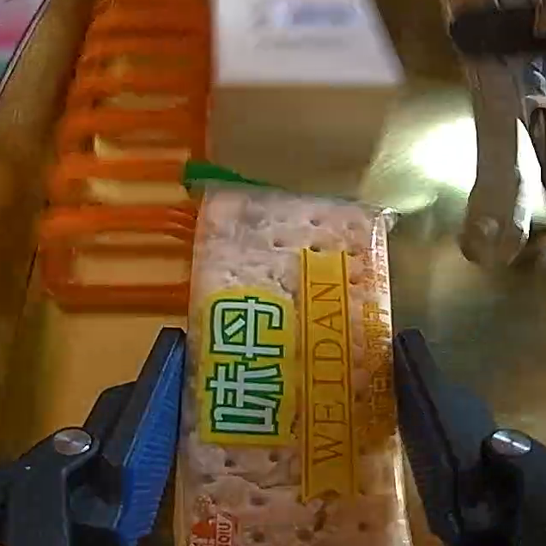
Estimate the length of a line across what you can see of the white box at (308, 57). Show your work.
Actual span ≈ 5.2 cm
Opposite edges: (214, 57), (397, 58)
Apparent span = √((397 − 214)² + (58 − 57)²) = 183 px
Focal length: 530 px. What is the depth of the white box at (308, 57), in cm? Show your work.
Depth = focal length × actual span ÷ apparent span = 530 × 5.2 ÷ 183 = 15.1 cm
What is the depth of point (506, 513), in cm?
6.3
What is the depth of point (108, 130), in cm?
16.4
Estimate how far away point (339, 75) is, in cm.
13.9
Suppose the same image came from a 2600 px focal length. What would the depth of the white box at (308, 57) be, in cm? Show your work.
Depth = focal length × actual span ÷ apparent span = 2600 × 5.2 ÷ 183 = 73.9 cm
